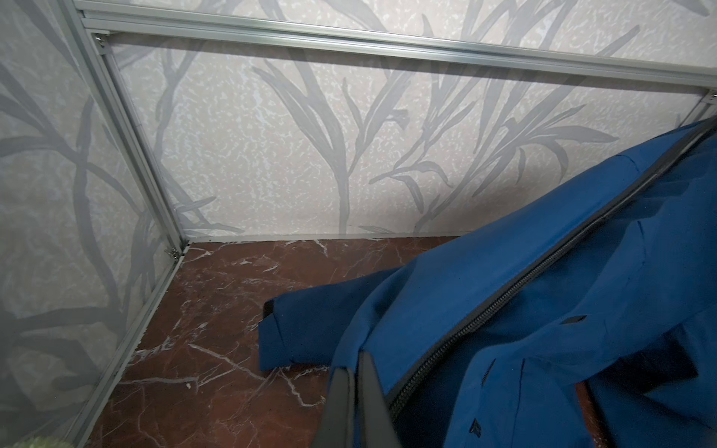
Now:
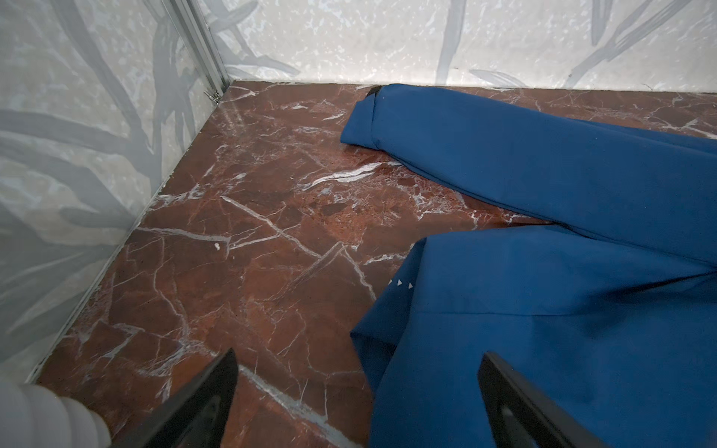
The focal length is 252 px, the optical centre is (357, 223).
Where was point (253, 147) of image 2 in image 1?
[211, 299]
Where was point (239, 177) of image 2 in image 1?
[202, 326]
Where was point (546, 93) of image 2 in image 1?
[402, 240]
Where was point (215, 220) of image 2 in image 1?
[185, 365]
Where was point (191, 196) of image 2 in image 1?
[163, 348]
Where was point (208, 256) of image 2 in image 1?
[182, 395]
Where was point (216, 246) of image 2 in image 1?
[188, 386]
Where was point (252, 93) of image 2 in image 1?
[208, 253]
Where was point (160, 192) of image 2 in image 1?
[136, 348]
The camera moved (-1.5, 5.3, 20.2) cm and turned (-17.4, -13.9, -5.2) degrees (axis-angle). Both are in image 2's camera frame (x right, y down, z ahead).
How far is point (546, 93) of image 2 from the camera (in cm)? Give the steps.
Same point in image 1: (402, 240)
Lens distortion: small, but non-square pixels can throw off triangulation
Depth ≈ 37.2 cm
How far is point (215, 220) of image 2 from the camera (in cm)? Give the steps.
Same point in image 1: (185, 365)
Lens distortion: small, but non-square pixels can throw off triangulation
Depth ≈ 26.9 cm
